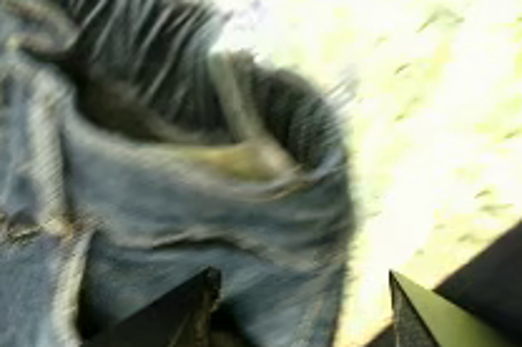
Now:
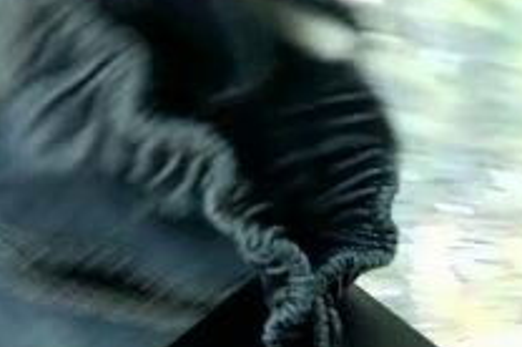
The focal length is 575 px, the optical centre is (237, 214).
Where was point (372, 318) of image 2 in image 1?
on the gripper
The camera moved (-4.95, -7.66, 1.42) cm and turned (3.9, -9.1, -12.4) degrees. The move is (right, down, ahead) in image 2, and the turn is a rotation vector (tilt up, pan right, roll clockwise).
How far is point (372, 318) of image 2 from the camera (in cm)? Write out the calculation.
Same point in image 1: it moves with the camera, so can't triangulate
Estimated depth: about 13.0 cm
